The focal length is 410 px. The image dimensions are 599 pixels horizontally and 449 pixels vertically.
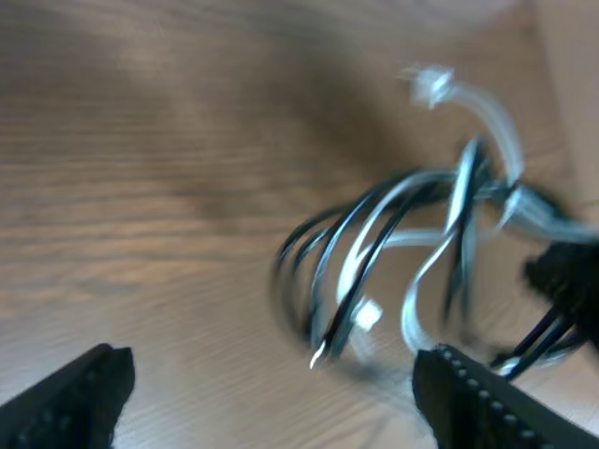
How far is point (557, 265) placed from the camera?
20.9 cm

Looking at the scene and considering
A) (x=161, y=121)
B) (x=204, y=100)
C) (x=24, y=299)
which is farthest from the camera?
(x=204, y=100)

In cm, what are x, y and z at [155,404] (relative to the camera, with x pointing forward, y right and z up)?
(26.4, -9.7, -12.1)

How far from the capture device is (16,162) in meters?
0.235

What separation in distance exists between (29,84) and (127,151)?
2.78 inches

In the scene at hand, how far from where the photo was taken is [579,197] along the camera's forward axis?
0.771 m

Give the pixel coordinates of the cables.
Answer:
(374,233)

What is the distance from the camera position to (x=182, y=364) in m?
0.280

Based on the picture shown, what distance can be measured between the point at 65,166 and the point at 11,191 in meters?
0.034

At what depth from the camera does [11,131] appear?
23.6 cm

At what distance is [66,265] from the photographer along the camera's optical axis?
244mm

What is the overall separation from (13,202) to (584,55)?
88.9cm

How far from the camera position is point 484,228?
0.550 metres

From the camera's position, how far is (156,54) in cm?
30.1

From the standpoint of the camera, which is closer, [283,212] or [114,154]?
[114,154]

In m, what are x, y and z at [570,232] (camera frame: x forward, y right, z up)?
(0.198, 0.128, -0.004)

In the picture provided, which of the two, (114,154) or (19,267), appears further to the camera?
(114,154)

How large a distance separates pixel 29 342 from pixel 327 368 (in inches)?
9.10
